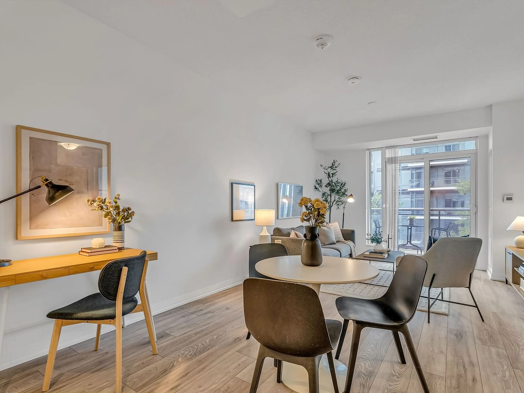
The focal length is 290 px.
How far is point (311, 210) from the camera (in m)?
2.273
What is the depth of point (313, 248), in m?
2.229
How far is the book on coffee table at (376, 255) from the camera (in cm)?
447.3
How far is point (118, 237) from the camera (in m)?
2.660
